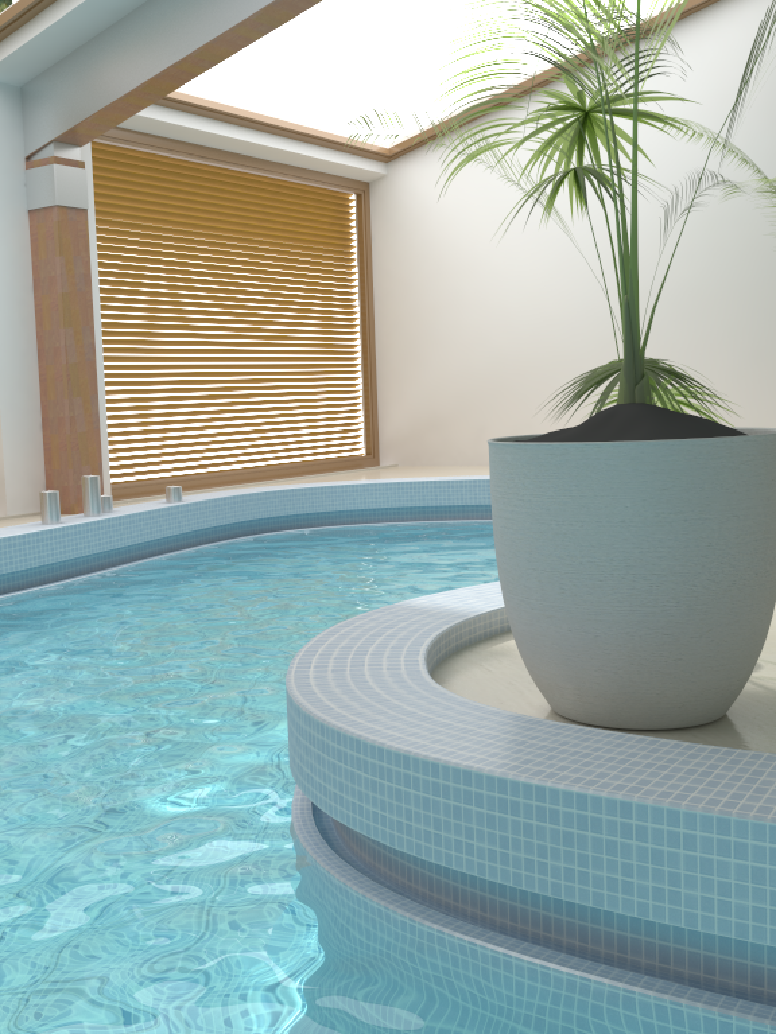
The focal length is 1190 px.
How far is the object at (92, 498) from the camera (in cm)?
756.2
